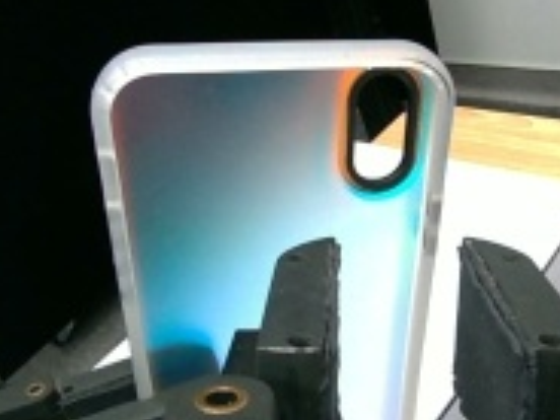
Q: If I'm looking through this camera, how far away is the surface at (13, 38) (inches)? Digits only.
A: 45.1
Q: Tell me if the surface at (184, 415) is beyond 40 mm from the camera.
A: Yes.
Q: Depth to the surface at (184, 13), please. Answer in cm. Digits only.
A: 135.5
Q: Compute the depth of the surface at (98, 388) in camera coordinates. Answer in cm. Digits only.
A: 17.8
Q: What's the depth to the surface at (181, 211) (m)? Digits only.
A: 0.151
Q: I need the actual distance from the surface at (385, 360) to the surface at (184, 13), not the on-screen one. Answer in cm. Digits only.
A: 127.4
